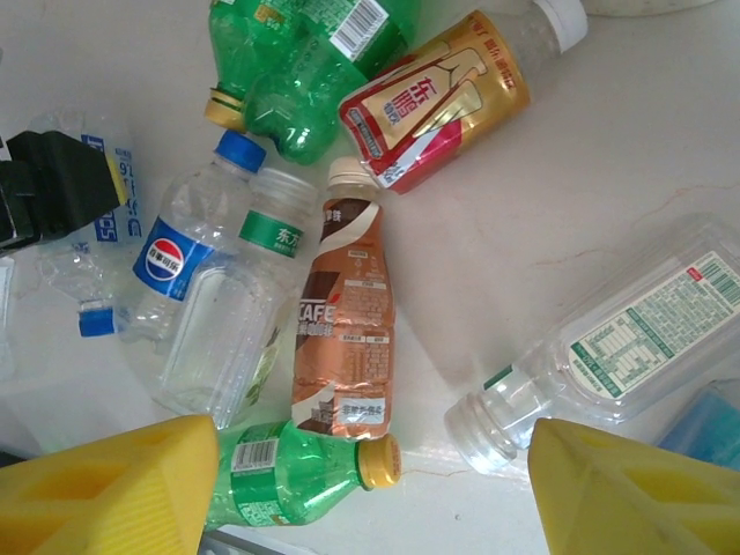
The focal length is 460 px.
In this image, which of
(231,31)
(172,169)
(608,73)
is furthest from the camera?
(172,169)

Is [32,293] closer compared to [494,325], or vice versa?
[494,325]

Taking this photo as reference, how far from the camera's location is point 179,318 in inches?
10.94

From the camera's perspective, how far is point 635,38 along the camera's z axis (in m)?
0.249

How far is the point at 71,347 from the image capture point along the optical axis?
15.50 inches

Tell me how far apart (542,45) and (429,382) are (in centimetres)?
20.0

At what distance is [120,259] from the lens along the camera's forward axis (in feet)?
1.046

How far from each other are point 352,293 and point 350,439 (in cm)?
7.9

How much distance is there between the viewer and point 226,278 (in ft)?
0.905

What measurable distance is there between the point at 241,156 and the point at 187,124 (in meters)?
0.089

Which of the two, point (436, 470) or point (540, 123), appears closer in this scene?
point (540, 123)

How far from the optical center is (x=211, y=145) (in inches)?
13.55

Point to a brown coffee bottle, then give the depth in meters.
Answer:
(346, 337), 0.247 meters

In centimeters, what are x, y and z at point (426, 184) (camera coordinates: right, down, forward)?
(3.7, -5.9, 28.8)

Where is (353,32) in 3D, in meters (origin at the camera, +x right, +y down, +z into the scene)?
(-0.008, -0.133, 0.245)

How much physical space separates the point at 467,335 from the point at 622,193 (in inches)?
4.67

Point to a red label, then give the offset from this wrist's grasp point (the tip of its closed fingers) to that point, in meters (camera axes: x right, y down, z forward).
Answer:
(434, 97), offset (0.032, -0.125, 0.135)

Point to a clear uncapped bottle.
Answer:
[613,348]

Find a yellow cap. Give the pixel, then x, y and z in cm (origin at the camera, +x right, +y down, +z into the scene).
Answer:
[379, 461], at (0.7, 10.4, 25.5)

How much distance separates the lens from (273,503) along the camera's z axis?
25.7 cm

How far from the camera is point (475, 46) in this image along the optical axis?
0.222 meters

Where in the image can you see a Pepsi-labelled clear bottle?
[185, 260]
